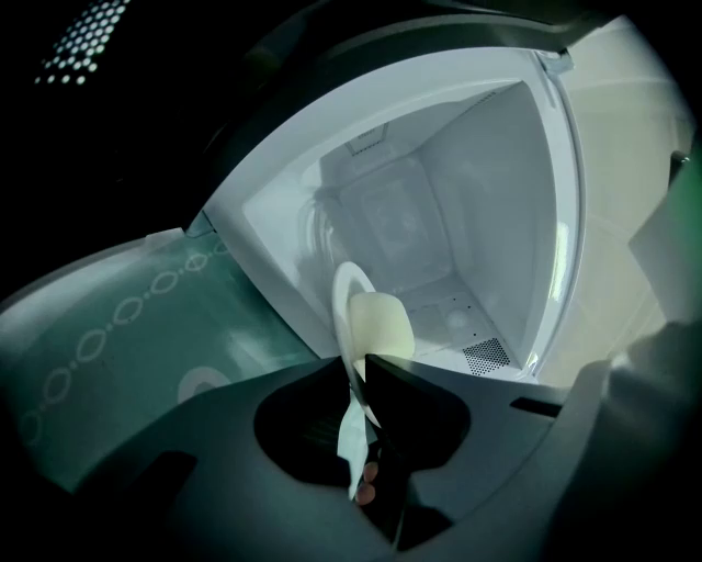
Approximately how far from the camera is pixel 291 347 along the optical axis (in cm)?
14.2

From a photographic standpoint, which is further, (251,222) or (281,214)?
(281,214)

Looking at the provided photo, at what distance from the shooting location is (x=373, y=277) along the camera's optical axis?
0.328 m

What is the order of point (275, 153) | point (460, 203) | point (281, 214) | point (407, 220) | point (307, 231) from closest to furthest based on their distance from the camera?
1. point (275, 153)
2. point (281, 214)
3. point (307, 231)
4. point (460, 203)
5. point (407, 220)

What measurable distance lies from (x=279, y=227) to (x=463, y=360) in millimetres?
279

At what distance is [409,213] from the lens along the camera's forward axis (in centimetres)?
31.0

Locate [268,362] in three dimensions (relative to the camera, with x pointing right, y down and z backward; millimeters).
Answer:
(-66, 65, -115)

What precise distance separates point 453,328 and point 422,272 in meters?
0.150

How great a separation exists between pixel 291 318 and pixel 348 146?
0.201m

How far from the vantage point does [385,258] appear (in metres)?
0.356

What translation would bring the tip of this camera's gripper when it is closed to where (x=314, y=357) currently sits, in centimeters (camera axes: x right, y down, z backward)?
(-4.8, 2.7, -5.2)

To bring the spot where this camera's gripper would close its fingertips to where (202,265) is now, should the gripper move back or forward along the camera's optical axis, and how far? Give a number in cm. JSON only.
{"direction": "back", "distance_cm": 1.9}

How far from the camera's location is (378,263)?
0.354 metres

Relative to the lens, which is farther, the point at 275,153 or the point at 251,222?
the point at 251,222

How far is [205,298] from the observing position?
88 millimetres

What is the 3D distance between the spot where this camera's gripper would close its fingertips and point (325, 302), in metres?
0.053

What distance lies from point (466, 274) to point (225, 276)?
1.221 feet

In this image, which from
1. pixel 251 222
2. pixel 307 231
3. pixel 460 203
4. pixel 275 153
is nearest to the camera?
pixel 275 153

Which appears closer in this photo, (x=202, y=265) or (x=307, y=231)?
(x=202, y=265)

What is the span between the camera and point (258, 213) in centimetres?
9.1

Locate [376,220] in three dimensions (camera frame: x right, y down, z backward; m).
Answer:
(0.049, -0.123, -0.324)

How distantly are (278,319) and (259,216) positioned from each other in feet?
0.292

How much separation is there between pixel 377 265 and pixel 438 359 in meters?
0.215

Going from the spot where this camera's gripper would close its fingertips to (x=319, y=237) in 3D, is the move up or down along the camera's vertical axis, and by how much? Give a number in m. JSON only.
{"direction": "up", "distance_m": 0.096}

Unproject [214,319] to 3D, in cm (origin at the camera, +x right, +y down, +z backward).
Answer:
(-9.1, 2.6, -8.9)

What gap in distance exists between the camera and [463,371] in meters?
0.189

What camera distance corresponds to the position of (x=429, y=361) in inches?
8.96
